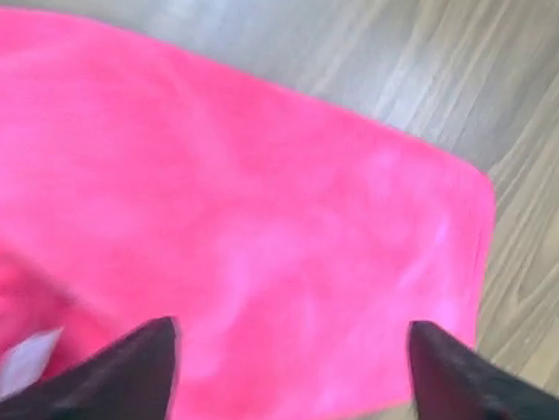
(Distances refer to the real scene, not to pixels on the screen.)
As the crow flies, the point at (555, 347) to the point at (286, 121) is 18.8 cm.
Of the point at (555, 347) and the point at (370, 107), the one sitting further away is the point at (555, 347).
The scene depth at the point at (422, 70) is 25.3 cm.
